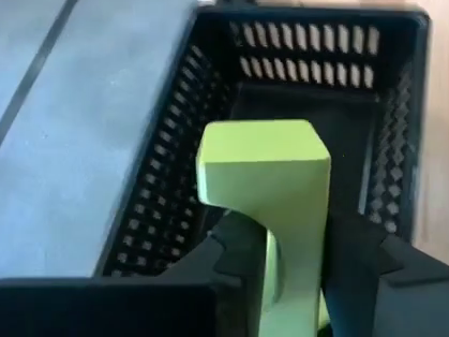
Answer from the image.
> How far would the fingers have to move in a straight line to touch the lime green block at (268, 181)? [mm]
Something like 36 millimetres.
